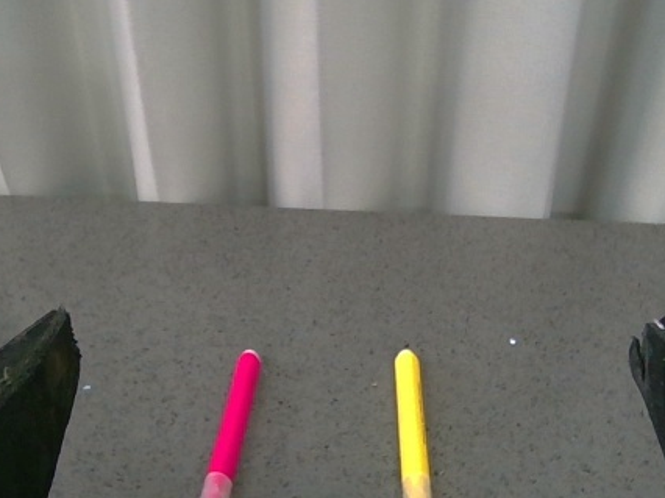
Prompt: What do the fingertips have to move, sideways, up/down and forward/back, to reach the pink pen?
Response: 5.4 centimetres left; 26.5 centimetres down; 16.9 centimetres forward

